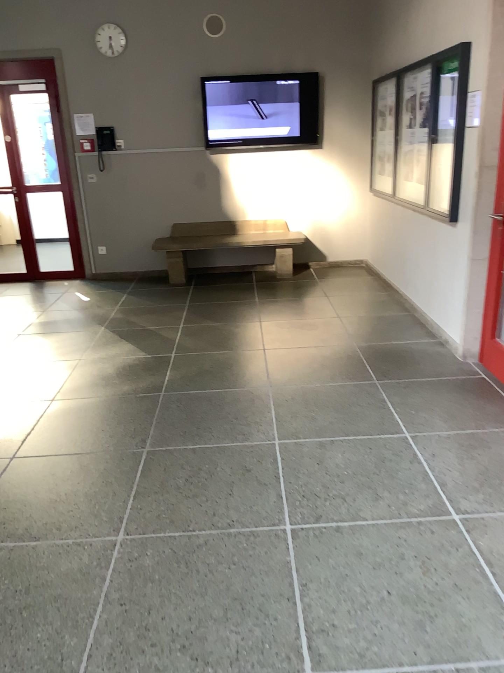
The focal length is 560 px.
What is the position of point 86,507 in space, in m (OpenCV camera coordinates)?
(-0.73, 0.76, 2.47)

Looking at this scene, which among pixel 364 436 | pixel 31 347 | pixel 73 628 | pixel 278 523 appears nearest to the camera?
pixel 73 628

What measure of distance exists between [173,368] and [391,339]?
166 cm

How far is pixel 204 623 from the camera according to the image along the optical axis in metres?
1.85

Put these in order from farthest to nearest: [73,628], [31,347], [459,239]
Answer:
[31,347] → [459,239] → [73,628]

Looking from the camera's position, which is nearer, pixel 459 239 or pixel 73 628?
pixel 73 628

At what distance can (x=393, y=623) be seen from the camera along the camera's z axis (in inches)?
71.3

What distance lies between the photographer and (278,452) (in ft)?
9.30

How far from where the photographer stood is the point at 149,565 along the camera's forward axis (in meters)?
2.11

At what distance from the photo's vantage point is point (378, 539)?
2.19 metres

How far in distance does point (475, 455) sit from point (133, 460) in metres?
1.69

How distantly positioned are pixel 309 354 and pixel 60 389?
1.74 m

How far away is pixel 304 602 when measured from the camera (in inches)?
75.4

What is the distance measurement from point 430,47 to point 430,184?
3.32 ft

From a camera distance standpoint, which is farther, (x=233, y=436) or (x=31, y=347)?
(x=31, y=347)

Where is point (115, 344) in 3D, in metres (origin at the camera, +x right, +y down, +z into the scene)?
(-1.09, 0.08, 4.44)

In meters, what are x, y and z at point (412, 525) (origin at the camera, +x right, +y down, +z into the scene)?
(0.64, 0.77, 2.25)

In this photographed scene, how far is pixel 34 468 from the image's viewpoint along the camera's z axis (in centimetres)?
280

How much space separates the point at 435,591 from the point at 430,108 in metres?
3.41

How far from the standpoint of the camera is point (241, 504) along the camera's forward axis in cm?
244

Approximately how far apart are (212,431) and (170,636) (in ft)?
4.38

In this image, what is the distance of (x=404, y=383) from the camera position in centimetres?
353

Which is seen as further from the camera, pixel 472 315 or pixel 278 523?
pixel 472 315
